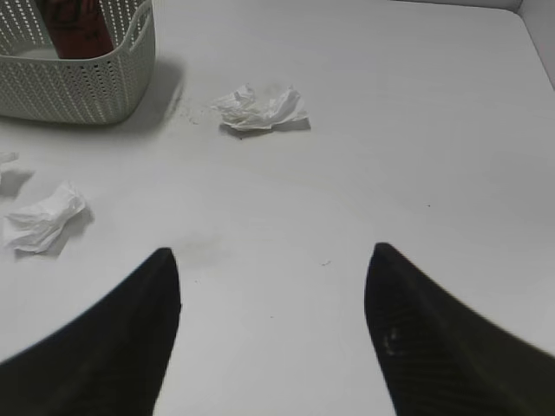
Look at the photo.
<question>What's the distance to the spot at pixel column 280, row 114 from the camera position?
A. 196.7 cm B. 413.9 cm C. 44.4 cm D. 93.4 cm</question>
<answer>C</answer>
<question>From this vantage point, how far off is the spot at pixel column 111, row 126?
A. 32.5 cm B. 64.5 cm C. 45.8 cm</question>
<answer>C</answer>
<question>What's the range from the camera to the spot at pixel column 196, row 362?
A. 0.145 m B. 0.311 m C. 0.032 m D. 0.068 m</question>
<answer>B</answer>
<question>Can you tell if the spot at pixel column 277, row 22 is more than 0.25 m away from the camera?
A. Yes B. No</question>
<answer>A</answer>
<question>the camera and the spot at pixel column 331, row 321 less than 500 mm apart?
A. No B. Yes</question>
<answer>B</answer>
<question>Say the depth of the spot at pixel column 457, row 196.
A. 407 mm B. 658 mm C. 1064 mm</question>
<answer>A</answer>
